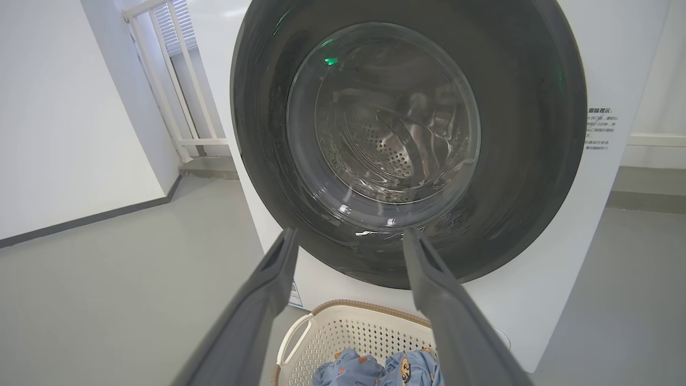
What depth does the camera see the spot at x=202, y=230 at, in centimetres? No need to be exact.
About 108 centimetres from the camera.

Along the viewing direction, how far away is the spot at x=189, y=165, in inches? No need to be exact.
Depth: 69 inches.

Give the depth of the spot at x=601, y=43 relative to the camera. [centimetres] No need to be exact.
About 23 centimetres from the camera.

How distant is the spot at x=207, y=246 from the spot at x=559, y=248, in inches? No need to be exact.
~40 inches

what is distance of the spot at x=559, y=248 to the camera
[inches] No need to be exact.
About 13 inches from the camera.

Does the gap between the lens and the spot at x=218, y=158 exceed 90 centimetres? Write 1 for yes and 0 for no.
1

